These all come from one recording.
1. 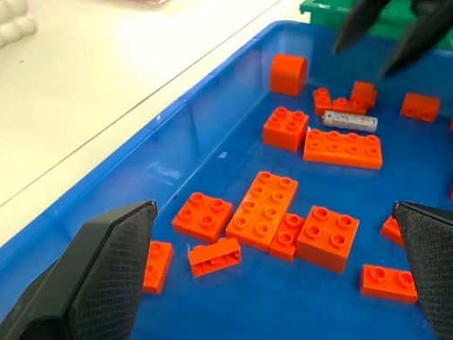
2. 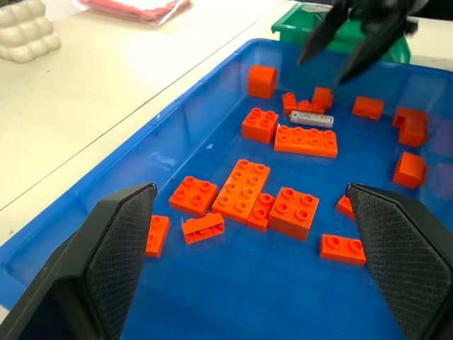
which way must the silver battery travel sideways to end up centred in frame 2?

left

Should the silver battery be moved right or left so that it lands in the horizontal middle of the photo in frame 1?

left

